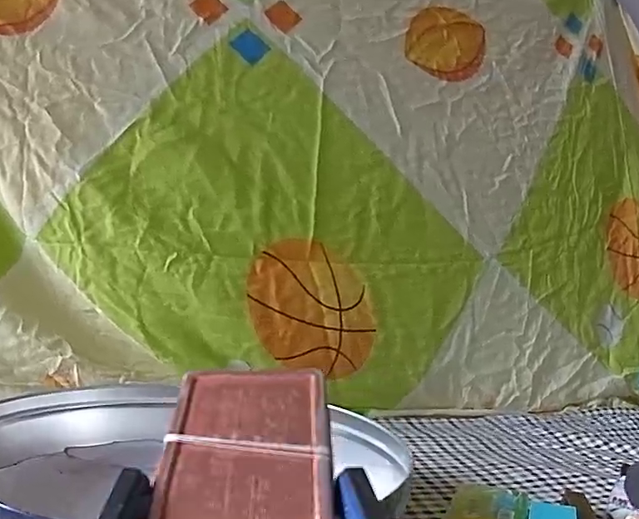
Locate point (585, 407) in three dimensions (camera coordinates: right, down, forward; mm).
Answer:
(414, 202, 679)

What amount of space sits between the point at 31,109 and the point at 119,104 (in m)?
0.102

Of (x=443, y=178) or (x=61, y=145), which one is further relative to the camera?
(x=443, y=178)

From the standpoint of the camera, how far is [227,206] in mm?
550

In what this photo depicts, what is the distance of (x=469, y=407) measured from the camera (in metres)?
0.641

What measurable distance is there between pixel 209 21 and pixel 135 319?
1.204 feet

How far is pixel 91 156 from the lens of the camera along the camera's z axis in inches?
20.03

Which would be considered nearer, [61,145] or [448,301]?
[61,145]

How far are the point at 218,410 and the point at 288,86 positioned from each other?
51.4 centimetres

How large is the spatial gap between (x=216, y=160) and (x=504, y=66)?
0.451 m

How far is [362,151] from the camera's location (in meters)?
0.603

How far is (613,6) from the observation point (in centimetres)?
79.6

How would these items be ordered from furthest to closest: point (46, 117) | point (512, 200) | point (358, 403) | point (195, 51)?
point (512, 200) > point (358, 403) > point (195, 51) > point (46, 117)

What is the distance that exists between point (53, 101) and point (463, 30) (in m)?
0.553

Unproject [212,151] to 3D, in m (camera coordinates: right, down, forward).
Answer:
(-0.114, -0.122, 0.548)

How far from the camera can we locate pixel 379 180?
0.607 meters

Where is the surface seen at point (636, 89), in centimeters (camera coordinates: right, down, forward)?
(60.1, -34.4, 78.8)

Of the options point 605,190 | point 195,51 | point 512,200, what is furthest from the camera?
point 605,190

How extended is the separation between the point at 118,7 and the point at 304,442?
587mm

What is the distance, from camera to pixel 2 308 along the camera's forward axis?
1.593ft

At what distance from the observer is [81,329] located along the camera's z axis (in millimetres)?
518

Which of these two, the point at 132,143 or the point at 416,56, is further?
the point at 416,56

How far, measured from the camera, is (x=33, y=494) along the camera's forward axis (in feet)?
0.872
